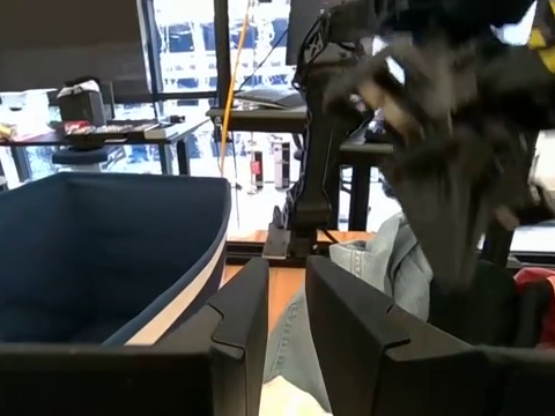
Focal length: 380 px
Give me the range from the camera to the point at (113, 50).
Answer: 2959 millimeters
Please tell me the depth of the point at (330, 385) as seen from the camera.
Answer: 85 millimeters
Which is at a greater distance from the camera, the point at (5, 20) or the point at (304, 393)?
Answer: the point at (5, 20)
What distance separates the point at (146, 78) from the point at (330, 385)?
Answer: 3347 millimeters
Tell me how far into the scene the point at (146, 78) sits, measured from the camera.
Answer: 3037 millimeters
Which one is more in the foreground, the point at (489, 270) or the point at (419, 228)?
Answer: the point at (419, 228)
